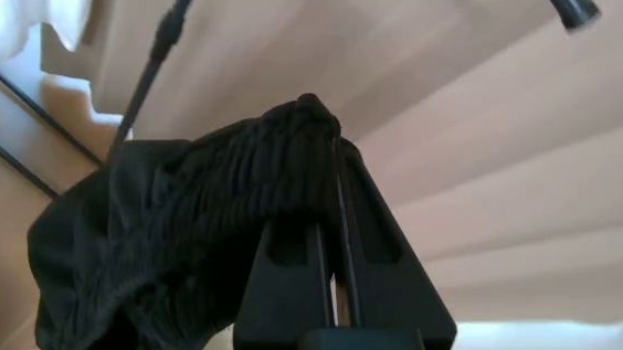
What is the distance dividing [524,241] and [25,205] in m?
1.274

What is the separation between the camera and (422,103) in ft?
2.007

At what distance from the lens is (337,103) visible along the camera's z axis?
0.698 m

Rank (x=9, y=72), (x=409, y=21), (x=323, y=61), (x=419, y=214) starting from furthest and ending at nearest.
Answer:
(x=9, y=72)
(x=419, y=214)
(x=323, y=61)
(x=409, y=21)

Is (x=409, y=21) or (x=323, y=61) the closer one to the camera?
(x=409, y=21)

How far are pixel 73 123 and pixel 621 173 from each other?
4.604 feet

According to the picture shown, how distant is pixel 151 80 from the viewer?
584 millimetres

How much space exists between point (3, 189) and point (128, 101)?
16.83 inches

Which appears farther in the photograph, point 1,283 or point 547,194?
point 1,283

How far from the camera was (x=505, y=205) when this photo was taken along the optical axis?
0.691m

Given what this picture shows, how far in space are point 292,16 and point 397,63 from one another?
222 mm

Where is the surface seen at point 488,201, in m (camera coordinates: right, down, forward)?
(0.339, 0.051, 0.700)

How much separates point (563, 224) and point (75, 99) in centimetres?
140.1

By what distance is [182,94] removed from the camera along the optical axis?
914mm

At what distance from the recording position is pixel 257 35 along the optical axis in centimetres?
73.3

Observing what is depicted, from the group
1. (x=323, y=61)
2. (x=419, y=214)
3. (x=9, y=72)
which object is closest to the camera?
(x=323, y=61)

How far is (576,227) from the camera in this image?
26.24 inches

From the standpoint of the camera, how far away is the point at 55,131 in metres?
1.097

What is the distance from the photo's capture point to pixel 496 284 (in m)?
0.852

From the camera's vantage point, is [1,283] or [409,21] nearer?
[409,21]

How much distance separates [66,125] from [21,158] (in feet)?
0.559

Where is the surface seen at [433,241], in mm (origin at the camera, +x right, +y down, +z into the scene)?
(281, 153, 842)

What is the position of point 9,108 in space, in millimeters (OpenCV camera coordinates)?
(-924, -203, 1038)
